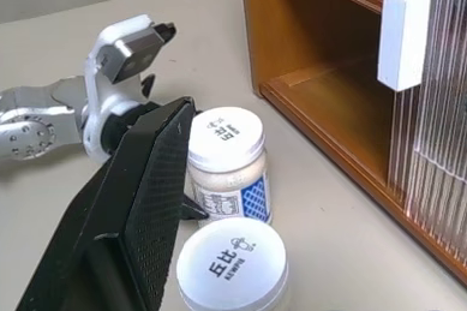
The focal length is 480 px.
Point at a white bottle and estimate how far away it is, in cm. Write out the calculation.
Position in the image: (233, 261)
Opposite edges: (181, 296), (287, 264)
Apparent size = sqrt((287 - 181)^2 + (296 - 264)^2) = 111 px
Physical size: about 4.7 cm
Depth = focal length * physical size / apparent size = 480 * 4.7 / 111 = 20.3 cm
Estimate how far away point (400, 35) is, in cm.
23.9
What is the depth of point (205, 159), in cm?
27.6
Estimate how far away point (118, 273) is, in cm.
7.1
